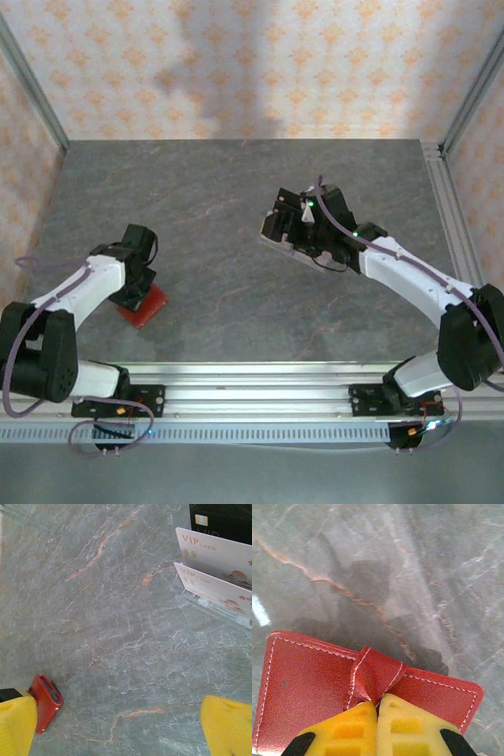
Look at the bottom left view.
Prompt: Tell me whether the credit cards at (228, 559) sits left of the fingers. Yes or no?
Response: No.

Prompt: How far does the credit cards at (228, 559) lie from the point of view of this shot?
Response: 159 millimeters.

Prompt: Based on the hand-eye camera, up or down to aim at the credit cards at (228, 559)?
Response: Up.

